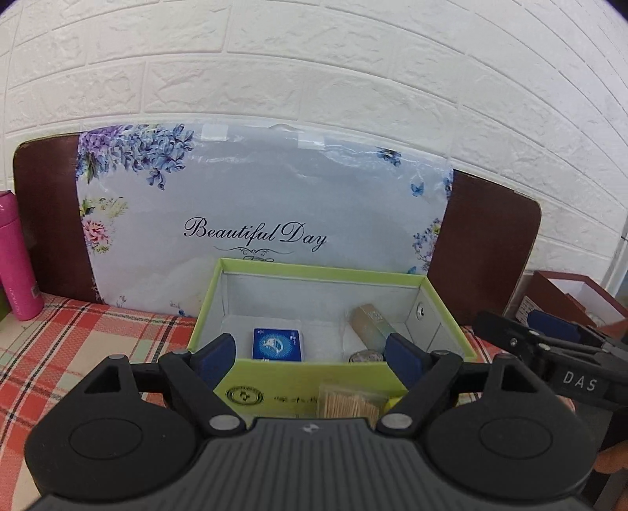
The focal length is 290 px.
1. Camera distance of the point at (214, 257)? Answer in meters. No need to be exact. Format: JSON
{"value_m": 0.35}
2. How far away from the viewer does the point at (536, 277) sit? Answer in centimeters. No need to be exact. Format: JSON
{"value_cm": 43}
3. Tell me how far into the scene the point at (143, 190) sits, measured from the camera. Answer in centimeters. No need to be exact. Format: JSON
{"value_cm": 30}
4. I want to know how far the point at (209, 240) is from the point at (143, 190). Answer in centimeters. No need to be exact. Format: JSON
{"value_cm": 10}
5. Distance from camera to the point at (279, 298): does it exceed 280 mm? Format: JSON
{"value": true}
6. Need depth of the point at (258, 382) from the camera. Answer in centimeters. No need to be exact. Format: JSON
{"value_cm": 24}
